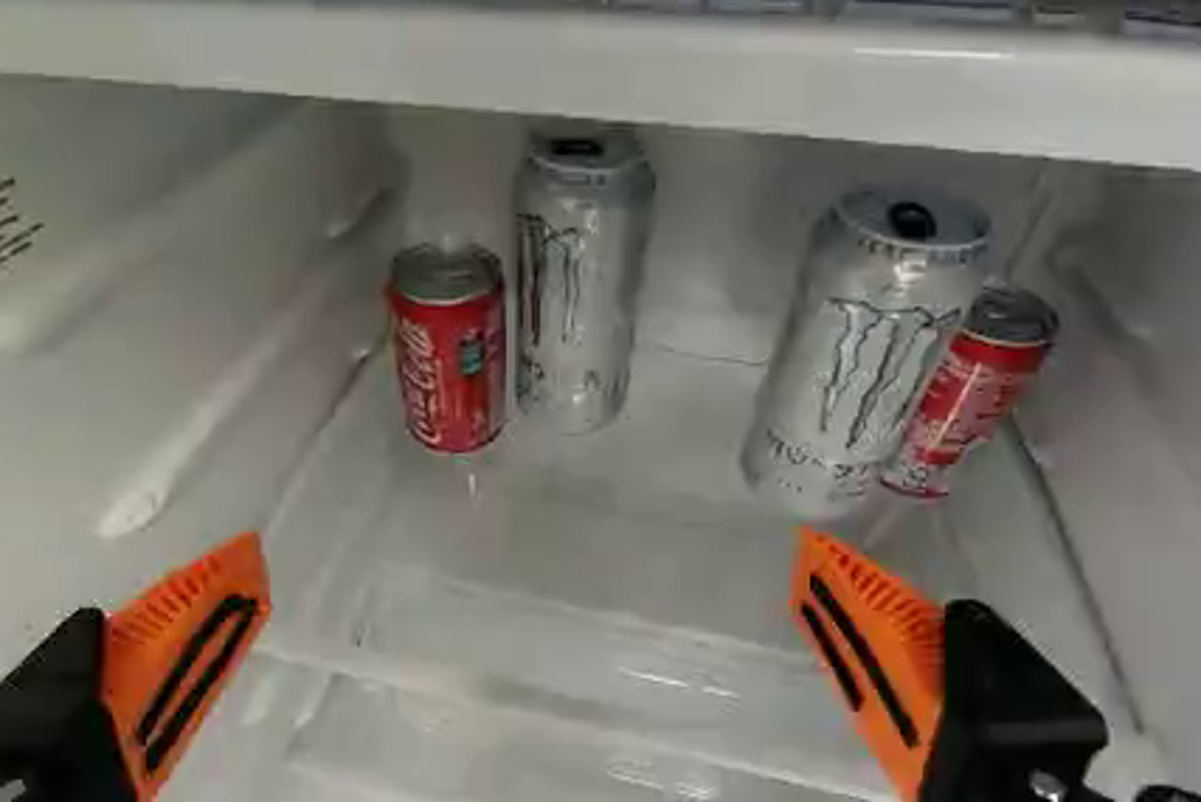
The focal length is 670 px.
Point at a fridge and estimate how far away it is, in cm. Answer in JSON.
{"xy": [74, 35], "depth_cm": 13.0}
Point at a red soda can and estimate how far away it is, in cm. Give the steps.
Pixel: (1005, 339)
Edge pixels: (915, 492), (1031, 293)
Span in pixels = sqrt((1031 - 915)**2 + (492 - 293)**2) = 230 px
True span ~ 10.5 cm
Distance = focal length * true span / span in pixels = 670 * 10.5 / 230 = 30.6 cm
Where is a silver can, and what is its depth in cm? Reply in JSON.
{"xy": [893, 268], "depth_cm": 24.1}
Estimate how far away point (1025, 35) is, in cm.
10.1
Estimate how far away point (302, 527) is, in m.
0.372
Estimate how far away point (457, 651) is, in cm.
47.0
